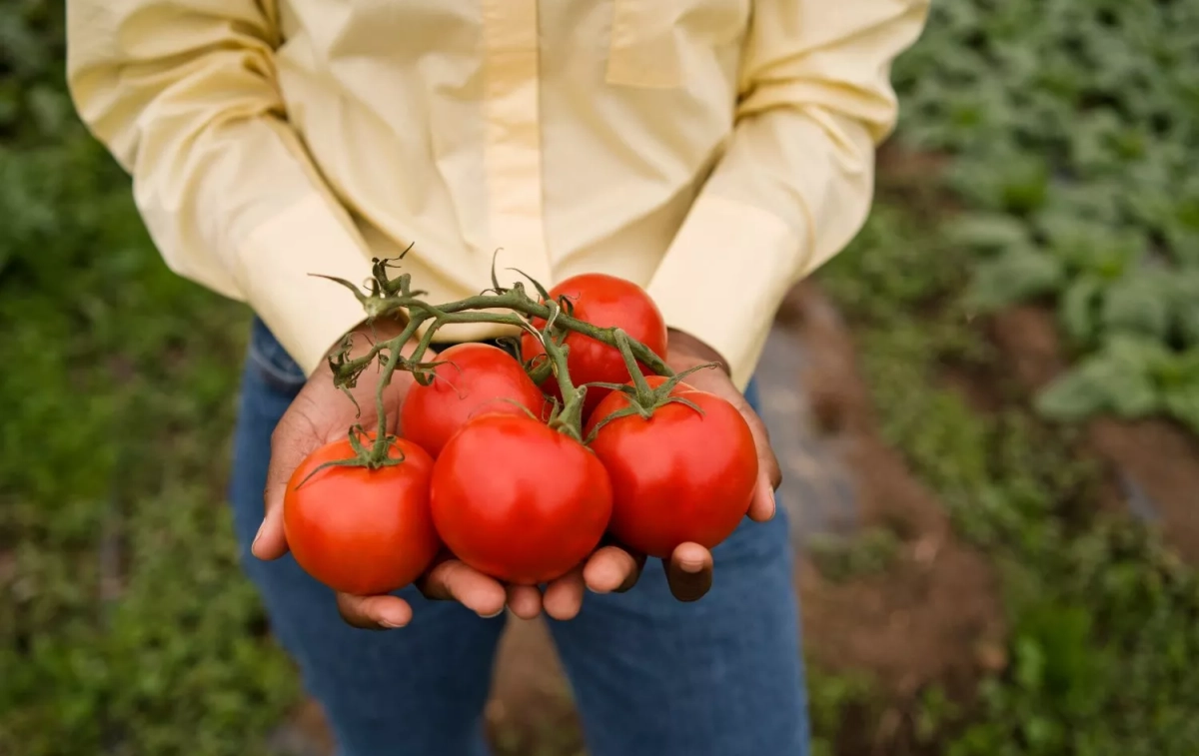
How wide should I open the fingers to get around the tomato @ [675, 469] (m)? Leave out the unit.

0.077

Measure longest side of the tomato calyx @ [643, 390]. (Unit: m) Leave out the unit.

0.064

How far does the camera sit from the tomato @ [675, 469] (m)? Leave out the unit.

0.657

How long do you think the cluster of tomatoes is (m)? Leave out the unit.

0.200

